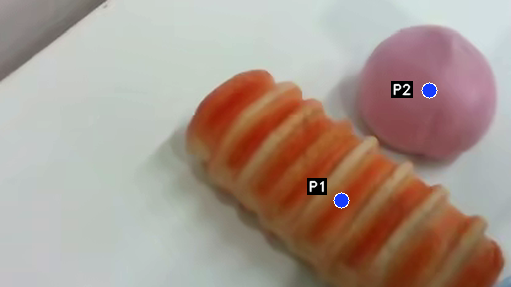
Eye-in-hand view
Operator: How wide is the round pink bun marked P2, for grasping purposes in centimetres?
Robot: Approx. 6.4 cm.
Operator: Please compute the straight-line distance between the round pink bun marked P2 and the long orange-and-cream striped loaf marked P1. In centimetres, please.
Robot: Approx. 7.5 cm.
